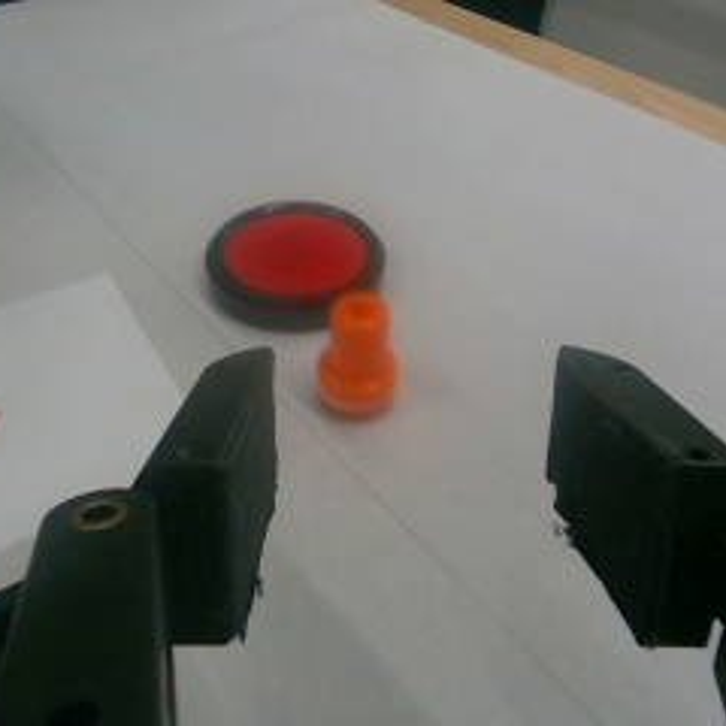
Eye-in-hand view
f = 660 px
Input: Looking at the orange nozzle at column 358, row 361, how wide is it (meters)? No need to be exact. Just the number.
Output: 0.02
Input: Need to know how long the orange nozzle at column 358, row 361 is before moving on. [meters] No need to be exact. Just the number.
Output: 0.04
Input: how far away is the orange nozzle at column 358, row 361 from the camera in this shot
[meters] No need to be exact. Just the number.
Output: 0.20
